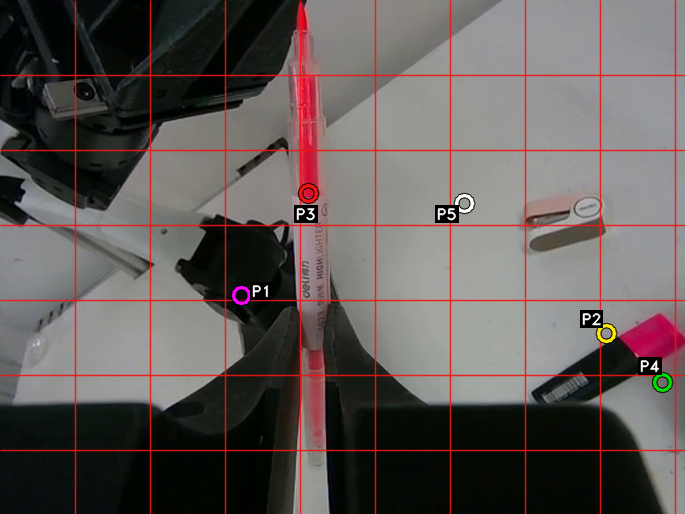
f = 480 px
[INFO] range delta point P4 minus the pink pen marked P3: 20 centimeters
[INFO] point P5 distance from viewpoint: 49 centimeters
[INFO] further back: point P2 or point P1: Point P1
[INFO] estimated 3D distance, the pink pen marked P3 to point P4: 31 centimeters
